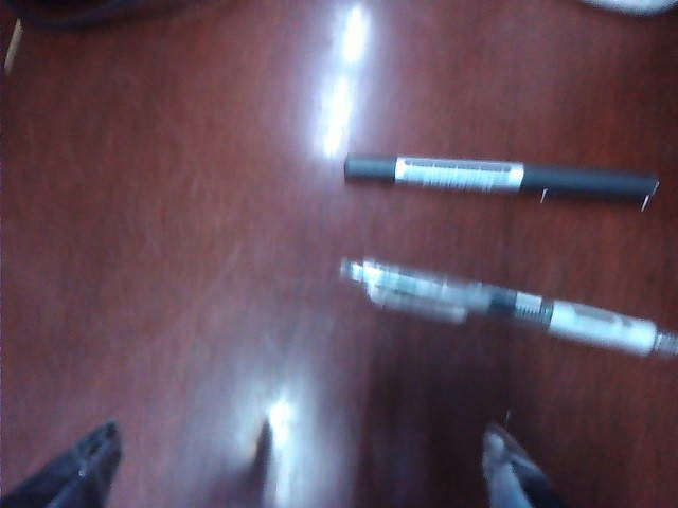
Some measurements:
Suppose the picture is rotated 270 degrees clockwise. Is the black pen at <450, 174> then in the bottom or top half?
Top.

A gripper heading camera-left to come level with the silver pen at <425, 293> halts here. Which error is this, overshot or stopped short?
Overshot.

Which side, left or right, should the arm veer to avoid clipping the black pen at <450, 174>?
Left.

